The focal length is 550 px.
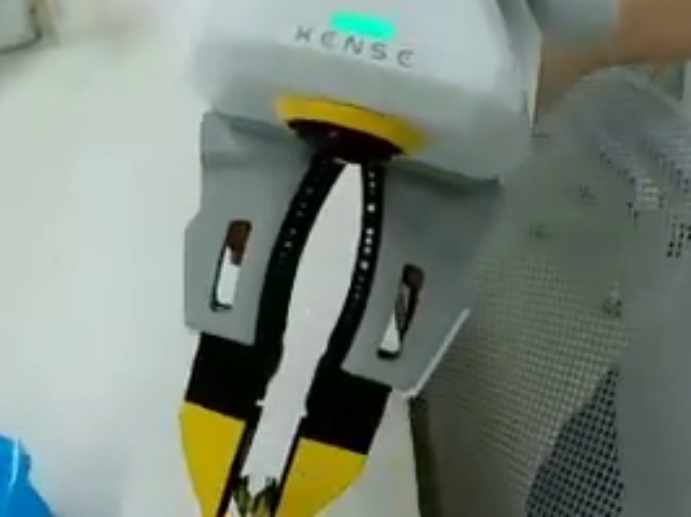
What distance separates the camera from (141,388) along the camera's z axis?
0.829 ft

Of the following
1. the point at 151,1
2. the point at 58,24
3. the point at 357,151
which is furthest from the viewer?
the point at 151,1

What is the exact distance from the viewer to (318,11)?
7.8cm

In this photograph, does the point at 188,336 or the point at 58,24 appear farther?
the point at 58,24

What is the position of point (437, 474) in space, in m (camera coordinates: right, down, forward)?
(0.048, 0.104, 0.251)

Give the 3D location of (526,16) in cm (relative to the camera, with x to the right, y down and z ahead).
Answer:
(3.5, -4.4, 9.1)

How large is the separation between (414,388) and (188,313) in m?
0.068

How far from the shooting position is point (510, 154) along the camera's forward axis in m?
0.104

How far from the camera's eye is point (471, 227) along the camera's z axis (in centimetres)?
14.5

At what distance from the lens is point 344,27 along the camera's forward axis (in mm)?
79

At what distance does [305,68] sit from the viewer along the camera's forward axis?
0.081m

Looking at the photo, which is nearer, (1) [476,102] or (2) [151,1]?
(1) [476,102]

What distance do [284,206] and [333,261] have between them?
7.44 inches

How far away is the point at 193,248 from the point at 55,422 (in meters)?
0.150

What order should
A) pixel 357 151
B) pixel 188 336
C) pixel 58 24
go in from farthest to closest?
pixel 58 24
pixel 188 336
pixel 357 151

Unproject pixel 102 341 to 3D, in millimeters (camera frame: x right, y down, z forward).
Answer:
(-129, 46, 271)

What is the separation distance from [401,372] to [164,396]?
0.148m

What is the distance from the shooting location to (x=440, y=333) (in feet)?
0.489

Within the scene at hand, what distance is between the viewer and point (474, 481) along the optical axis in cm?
23.9

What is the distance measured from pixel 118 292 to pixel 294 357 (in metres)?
0.112

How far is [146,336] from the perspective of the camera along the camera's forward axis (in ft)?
0.907

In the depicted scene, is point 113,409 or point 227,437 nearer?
point 227,437

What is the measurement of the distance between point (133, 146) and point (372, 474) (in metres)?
0.319
